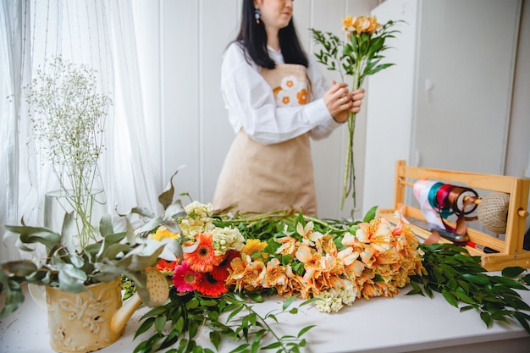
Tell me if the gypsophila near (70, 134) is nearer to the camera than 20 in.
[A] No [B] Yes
[A] No
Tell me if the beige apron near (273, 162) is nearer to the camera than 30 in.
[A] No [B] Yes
[A] No
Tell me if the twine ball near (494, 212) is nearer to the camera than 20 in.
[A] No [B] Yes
[A] No
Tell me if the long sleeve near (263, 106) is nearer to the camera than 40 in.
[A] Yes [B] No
[B] No
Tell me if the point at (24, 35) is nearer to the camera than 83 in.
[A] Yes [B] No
[A] Yes
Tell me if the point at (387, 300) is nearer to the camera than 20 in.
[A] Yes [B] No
[B] No
